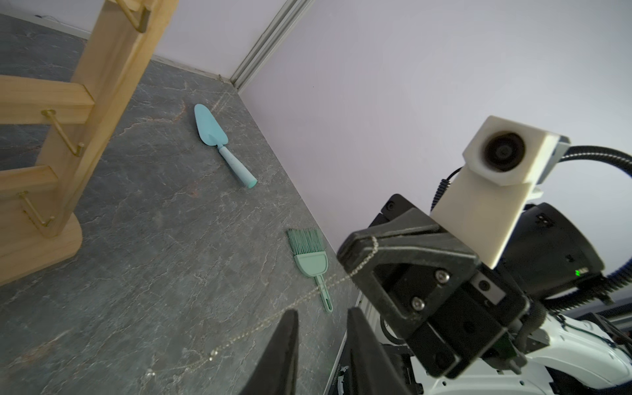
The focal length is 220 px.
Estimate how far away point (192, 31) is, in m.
0.519
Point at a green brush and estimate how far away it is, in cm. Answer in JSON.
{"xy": [306, 242], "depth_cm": 56.5}
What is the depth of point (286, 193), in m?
0.615
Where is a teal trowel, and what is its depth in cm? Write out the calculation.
Position in the image: (214, 136)
Opposite edges: (194, 108), (248, 187)
Span in pixels = √((248 - 194)² + (187 - 108)²) = 96 px
Physical span ≈ 19.2 cm
Distance = focal length × physical span / span in pixels = 220 × 19.2 / 96 = 44.0 cm
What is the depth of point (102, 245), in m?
0.261
